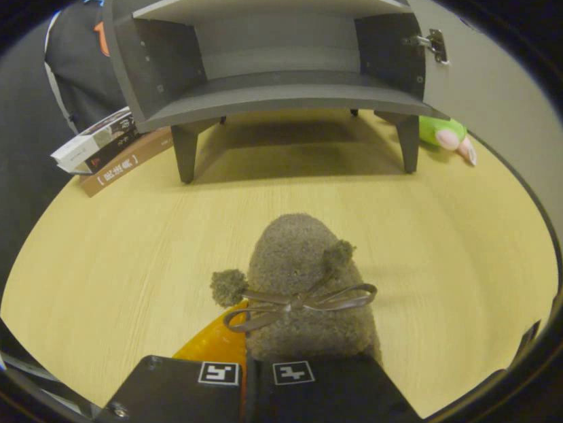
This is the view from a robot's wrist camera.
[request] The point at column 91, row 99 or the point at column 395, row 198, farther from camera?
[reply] point at column 91, row 99
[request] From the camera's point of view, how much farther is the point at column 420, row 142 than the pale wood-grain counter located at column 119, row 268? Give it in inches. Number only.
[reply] 7.6
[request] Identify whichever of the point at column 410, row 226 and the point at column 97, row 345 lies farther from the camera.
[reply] point at column 410, row 226
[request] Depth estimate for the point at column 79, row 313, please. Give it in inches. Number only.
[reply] 6.1
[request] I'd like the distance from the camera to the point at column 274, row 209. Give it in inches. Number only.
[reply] 10.8
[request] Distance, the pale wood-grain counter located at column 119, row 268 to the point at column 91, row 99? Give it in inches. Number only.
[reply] 30.4
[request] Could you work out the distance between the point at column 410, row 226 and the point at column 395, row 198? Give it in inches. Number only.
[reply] 2.2
